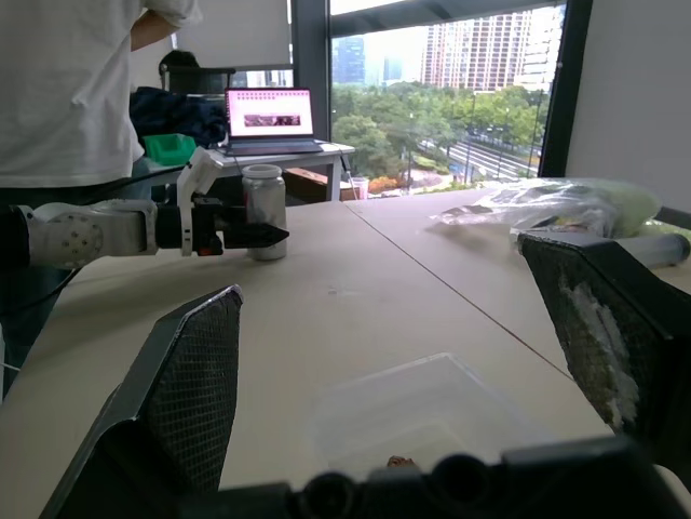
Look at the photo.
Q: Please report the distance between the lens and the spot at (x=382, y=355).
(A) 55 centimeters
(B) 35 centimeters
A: B
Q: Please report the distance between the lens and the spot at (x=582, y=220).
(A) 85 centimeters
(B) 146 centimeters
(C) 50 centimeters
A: C
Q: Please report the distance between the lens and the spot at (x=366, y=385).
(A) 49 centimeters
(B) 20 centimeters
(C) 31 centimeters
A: C
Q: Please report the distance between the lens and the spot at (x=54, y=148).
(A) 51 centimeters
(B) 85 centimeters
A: B
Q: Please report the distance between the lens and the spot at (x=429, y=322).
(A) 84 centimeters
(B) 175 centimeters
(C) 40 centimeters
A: C
